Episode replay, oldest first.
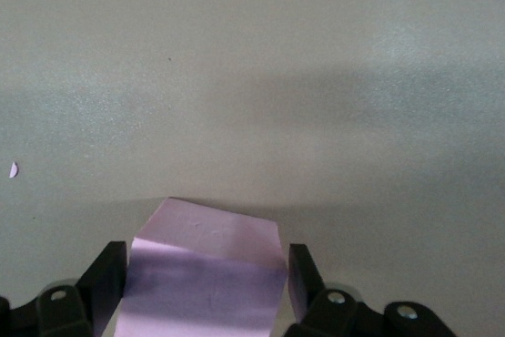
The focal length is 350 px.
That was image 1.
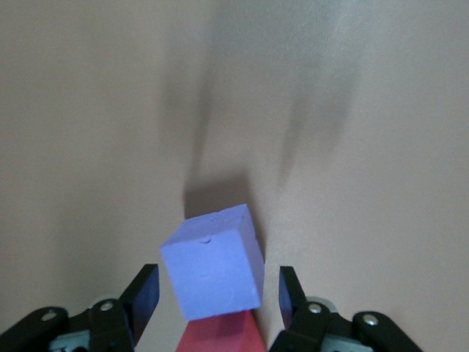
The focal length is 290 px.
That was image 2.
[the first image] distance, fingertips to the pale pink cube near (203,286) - 2 cm.
